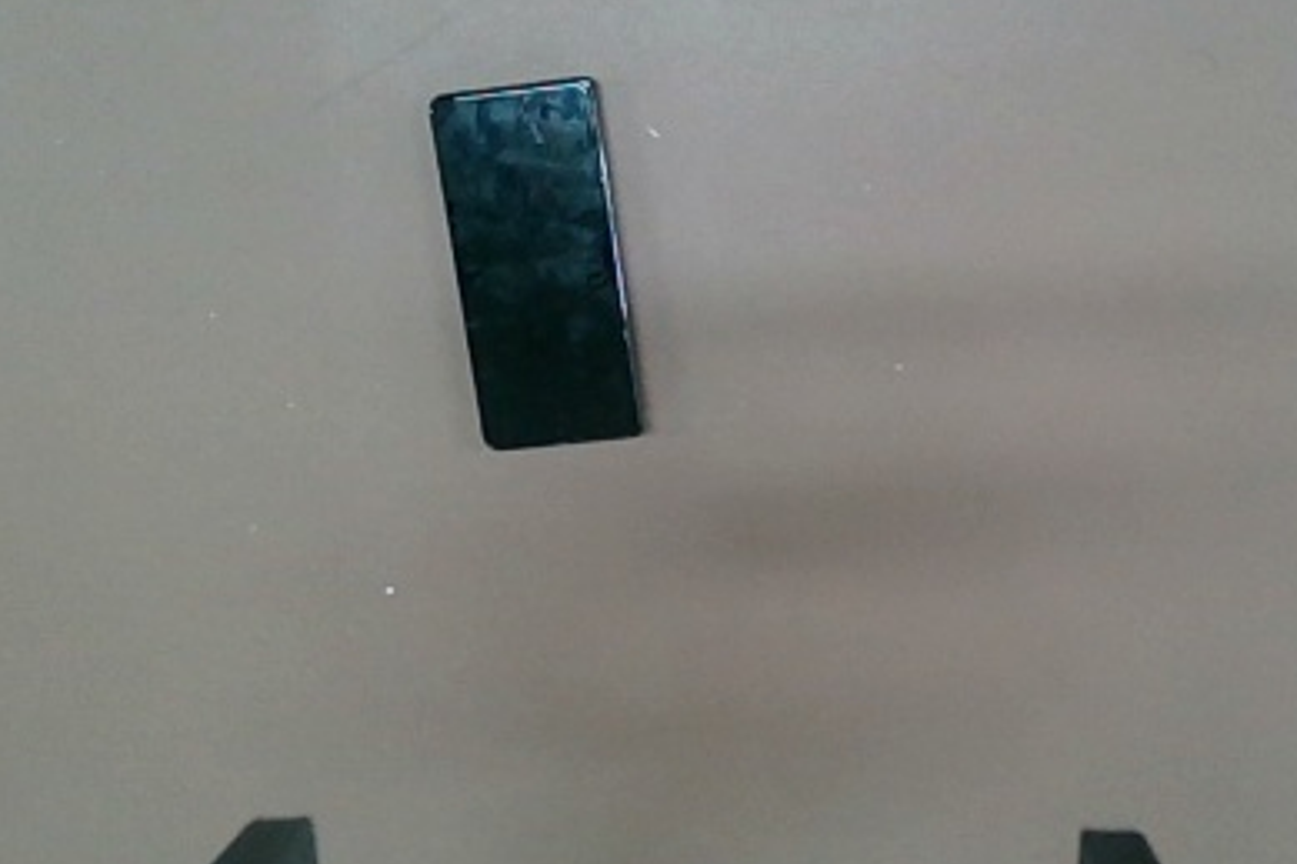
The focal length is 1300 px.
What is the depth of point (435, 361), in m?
0.581
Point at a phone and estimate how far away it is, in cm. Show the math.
Location: (525, 165)
Edge pixels: (512, 89), (561, 442)
Apparent size = √((561 - 512)² + (442 - 89)²) = 356 px
True size ≈ 15.7 cm
Depth = focal length × true size / apparent size = 1300 × 15.7 / 356 = 57.3 cm
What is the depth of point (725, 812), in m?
0.630
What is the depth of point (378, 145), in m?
0.559
